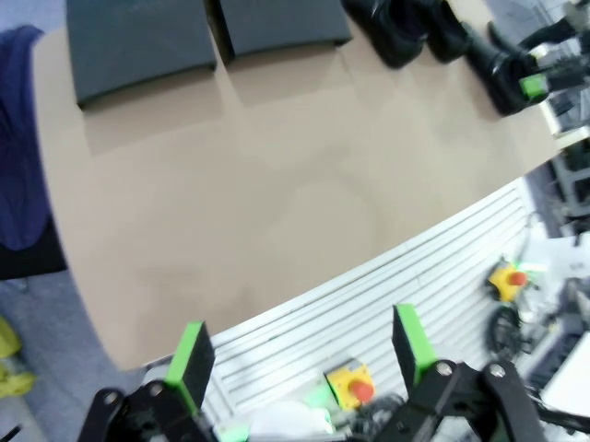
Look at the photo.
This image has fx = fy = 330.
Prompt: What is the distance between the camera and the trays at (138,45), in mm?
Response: 390 mm.

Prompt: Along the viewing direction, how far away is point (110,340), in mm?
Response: 408 mm.

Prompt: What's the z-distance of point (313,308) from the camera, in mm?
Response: 646 mm.

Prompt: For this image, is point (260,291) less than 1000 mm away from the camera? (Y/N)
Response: Y.

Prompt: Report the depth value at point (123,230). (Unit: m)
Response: 0.43 m.

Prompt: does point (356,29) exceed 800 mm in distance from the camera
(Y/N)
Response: N.

